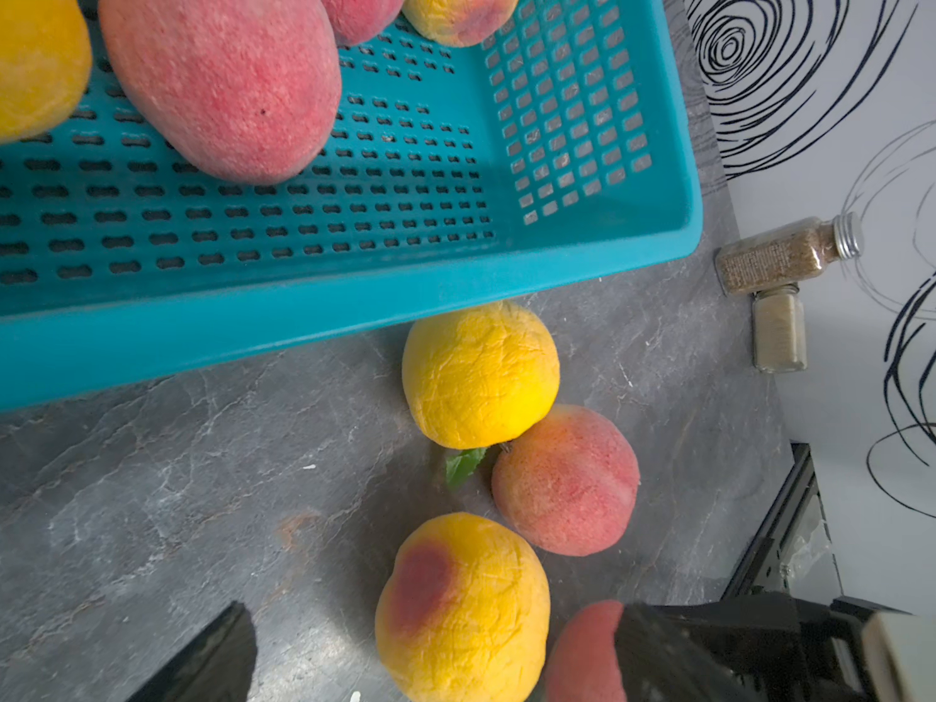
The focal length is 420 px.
Question: does the teal basket at x=54, y=266 fall within 8.9 centimeters of gripper tips
A) No
B) Yes
Answer: A) No

